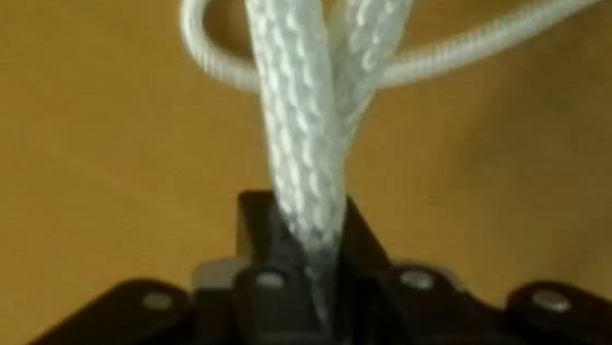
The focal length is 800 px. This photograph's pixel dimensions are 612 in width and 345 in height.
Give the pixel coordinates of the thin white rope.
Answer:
[499,35]

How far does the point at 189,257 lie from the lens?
0.24 meters

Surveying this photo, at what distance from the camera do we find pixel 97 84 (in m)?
0.21

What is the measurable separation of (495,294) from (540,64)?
79 mm

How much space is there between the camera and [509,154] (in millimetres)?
254

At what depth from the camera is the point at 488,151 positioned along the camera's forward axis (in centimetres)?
25.1

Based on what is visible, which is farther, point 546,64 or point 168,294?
point 546,64

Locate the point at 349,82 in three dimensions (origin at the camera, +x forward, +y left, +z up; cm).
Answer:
(15.3, -0.8, 1.7)

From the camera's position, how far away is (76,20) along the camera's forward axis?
203 millimetres

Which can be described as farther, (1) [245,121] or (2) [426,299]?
(1) [245,121]

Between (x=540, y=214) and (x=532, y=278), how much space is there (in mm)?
25

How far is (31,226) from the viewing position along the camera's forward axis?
0.749ft

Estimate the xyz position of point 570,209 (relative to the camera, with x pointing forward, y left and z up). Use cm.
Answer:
(27.0, -8.0, -1.1)

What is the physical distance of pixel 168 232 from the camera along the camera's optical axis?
23.8cm

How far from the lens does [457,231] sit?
263 mm

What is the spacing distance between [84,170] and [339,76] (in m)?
0.10

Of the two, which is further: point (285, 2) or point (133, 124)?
point (133, 124)

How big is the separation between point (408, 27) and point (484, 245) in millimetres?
80
